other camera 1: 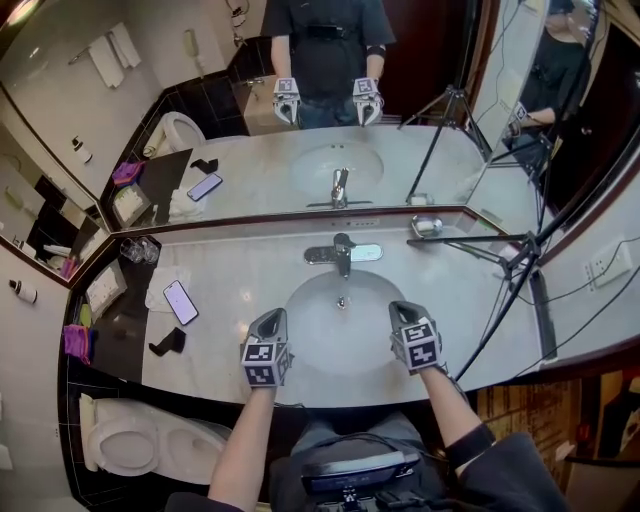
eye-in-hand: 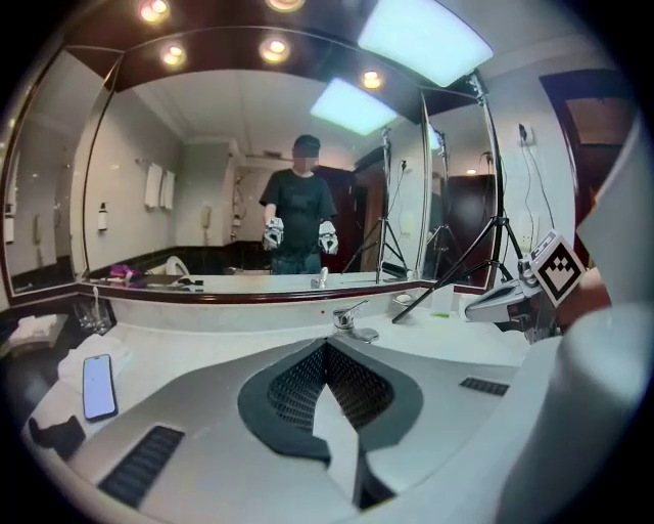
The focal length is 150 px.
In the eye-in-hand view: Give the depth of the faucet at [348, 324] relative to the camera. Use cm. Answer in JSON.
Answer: {"result_cm": 38}
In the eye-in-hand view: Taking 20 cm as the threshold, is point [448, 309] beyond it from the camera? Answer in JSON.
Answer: {"result": true}
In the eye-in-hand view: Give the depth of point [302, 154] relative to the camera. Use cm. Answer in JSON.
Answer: {"result_cm": 94}
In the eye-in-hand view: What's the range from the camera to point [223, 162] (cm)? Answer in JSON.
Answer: {"result_cm": 137}
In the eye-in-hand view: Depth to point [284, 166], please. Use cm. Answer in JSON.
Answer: {"result_cm": 203}
